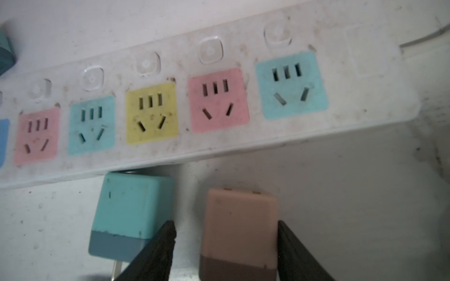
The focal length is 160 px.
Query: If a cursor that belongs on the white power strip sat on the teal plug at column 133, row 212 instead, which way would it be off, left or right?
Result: left
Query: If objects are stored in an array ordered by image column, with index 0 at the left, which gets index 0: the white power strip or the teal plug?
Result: the teal plug
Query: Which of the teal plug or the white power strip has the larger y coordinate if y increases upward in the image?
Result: the white power strip
